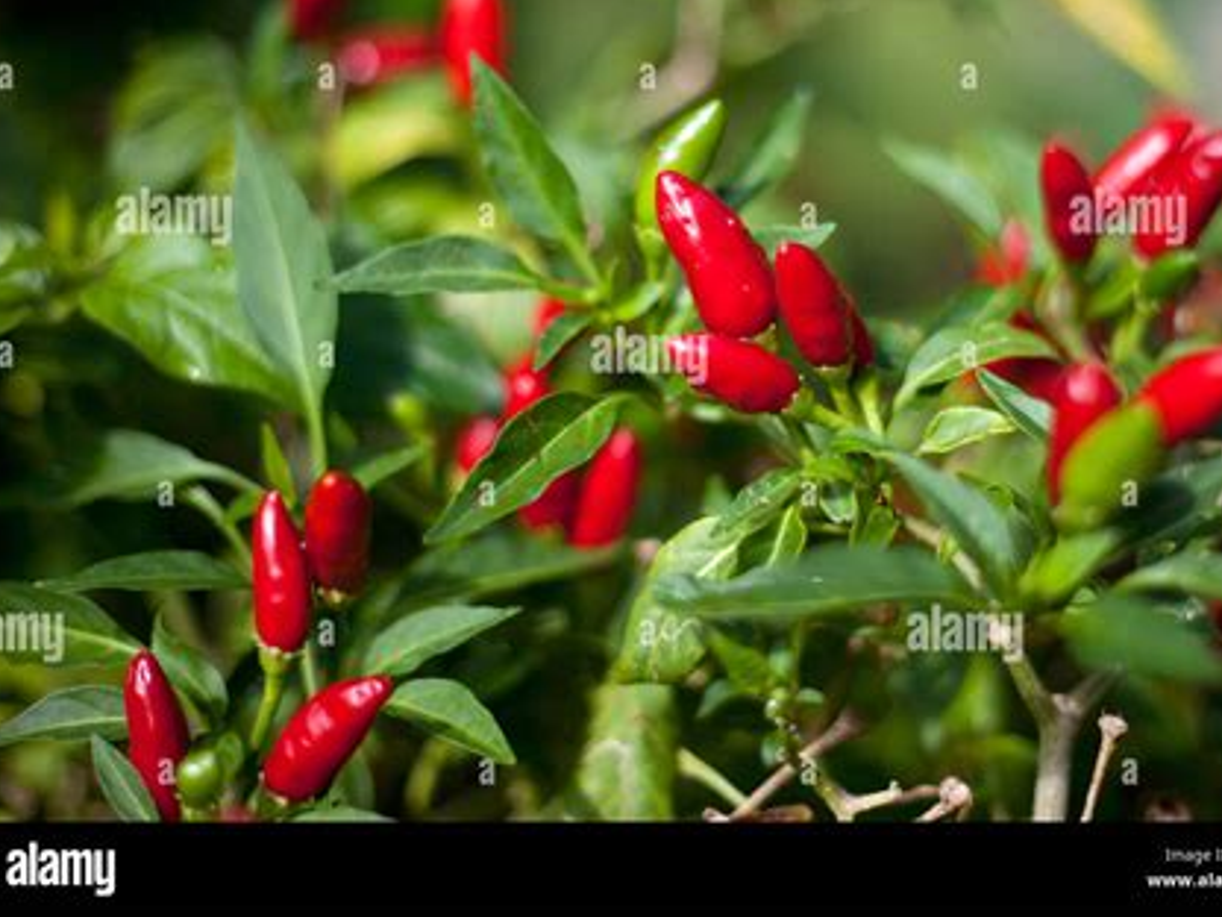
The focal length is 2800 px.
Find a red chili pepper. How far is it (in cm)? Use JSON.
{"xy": [154, 730], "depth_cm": 42.2}
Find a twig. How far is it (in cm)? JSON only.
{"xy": [791, 768], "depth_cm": 44.3}
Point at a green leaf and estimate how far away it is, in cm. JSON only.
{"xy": [818, 586], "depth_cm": 38.4}
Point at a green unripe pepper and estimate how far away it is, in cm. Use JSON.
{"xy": [680, 154], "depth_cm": 45.0}
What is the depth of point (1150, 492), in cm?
40.4
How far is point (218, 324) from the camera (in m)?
0.475
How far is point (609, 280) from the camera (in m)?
0.454
